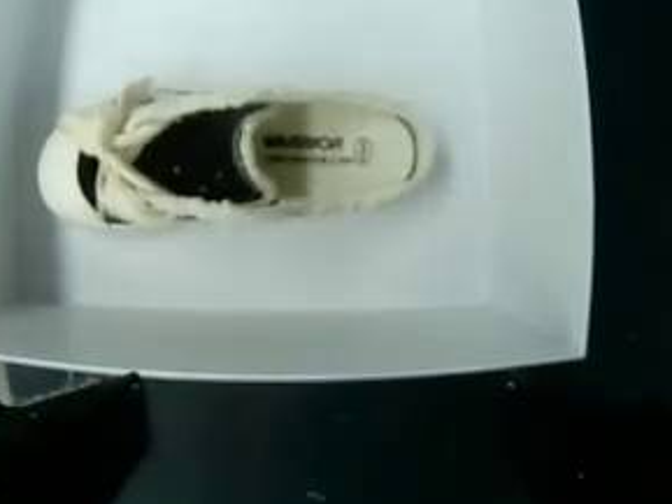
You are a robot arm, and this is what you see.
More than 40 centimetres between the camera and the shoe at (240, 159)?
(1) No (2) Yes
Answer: (1) No
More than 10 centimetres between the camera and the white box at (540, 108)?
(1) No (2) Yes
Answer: (2) Yes
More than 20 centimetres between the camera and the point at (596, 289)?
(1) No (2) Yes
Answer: (2) Yes
